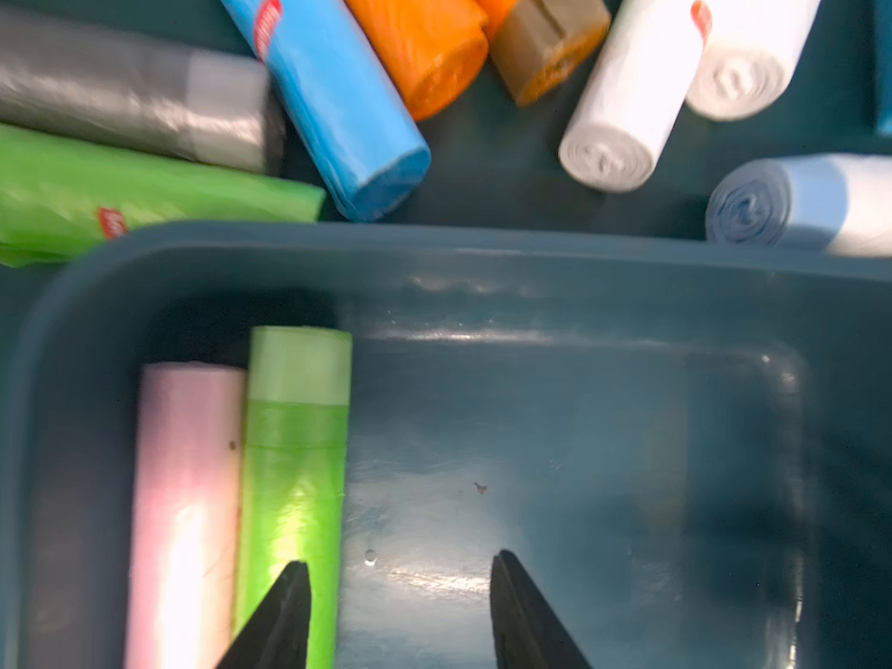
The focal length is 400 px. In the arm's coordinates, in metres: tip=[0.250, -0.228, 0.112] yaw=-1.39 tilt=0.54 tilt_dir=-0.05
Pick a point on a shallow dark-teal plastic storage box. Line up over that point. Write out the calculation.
Shallow dark-teal plastic storage box: at (571, 450)
Spot straight below the gripper: (367, 461)
Error right in the image ≈ 0.102 m
Error up in the image ≈ 0.001 m
Image right, in the arm's axes = (cos(yaw), sin(yaw)) = (cos(-1.39), sin(-1.39)) = (0.180, -0.984)
Image up, in the arm's axes = (-sin(yaw), cos(yaw)) = (0.984, 0.180)
Move = error right × image right + error up × image up = 0.102 × (0.180, -0.984) + 0.001 × (0.984, 0.180) = (0.019, -0.100) m
Target = tip + move = (0.250, -0.228) + (0.019, -0.100) = (0.269, -0.328) m
Distance to move = √(0.019² + (-0.100)²) = 0.102 m
Already lined up (within 0.02 m)? 0.102 ≥ 0.02, so no
